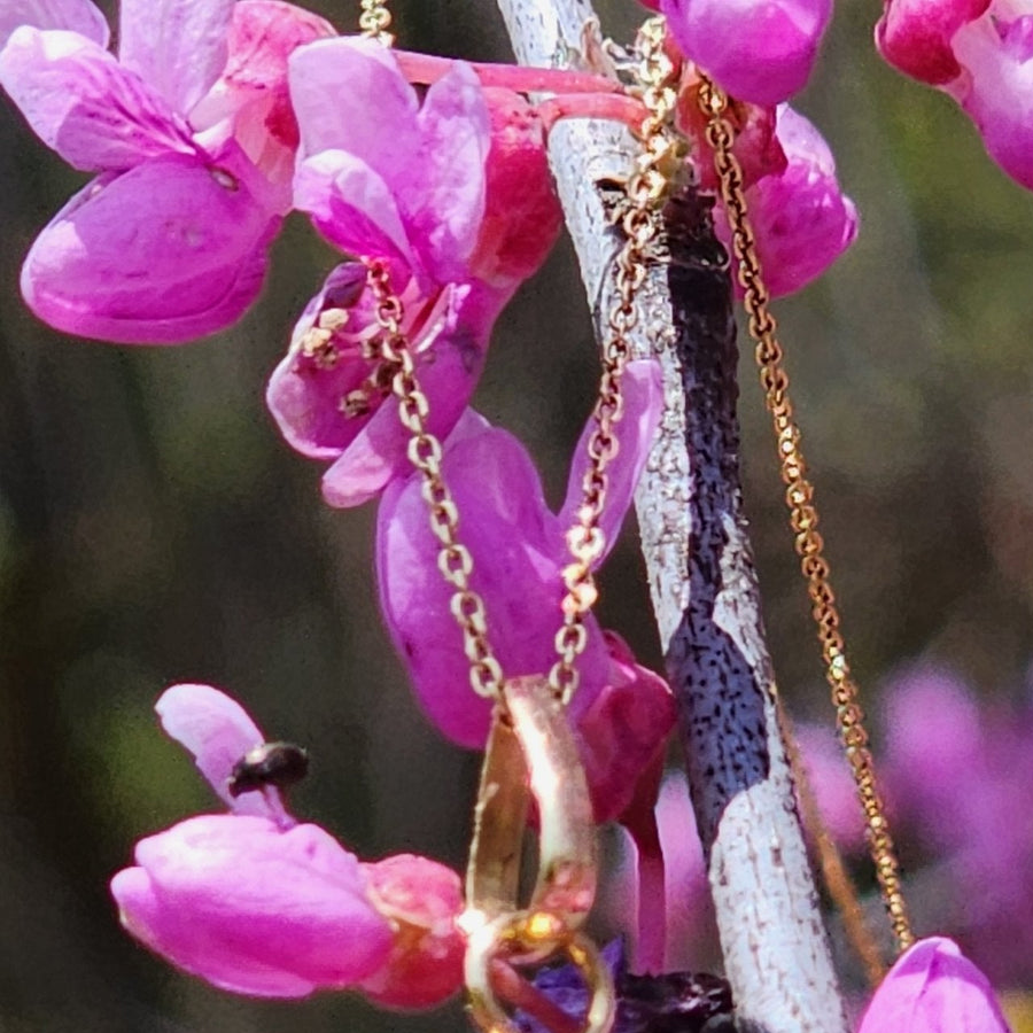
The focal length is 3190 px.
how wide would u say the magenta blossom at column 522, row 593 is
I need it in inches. 0.3
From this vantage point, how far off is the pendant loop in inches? 3.4
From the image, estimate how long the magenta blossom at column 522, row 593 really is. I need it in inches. 0.5
